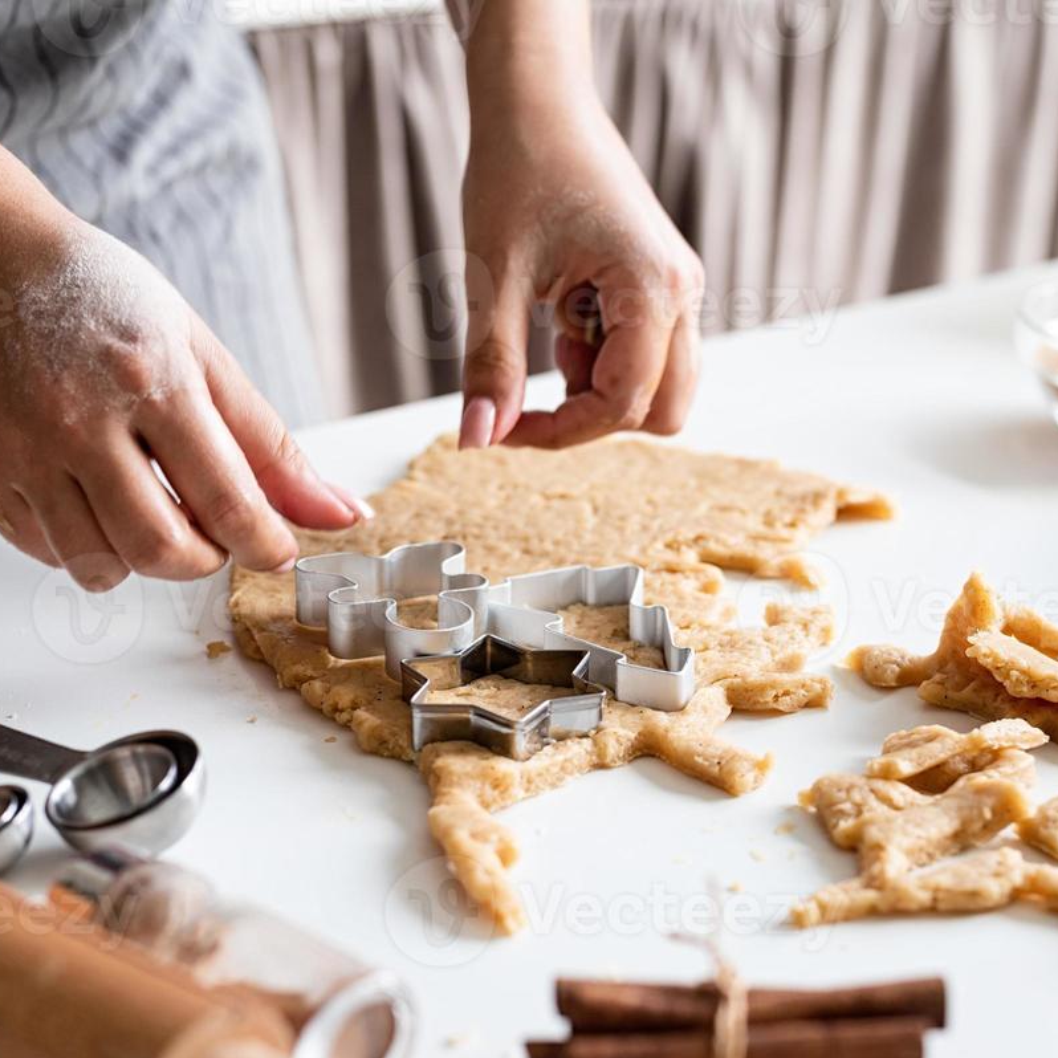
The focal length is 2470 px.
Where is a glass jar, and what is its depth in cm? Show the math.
Pixel: (257, 959)
Endpoints: (77, 866), (405, 1053)
Size in the image = sqrt((405 - 77)^2 + (1053 - 866)^2) = 378 px
Actual size: about 7.8 cm
Depth = focal length * actual size / size in the image = 2470 * 7.8 / 378 = 51.0 cm
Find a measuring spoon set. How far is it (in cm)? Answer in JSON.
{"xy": [5, 813], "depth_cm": 57.1}
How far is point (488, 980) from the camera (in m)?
0.55
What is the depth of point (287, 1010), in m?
0.49
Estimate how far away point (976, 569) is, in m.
0.73
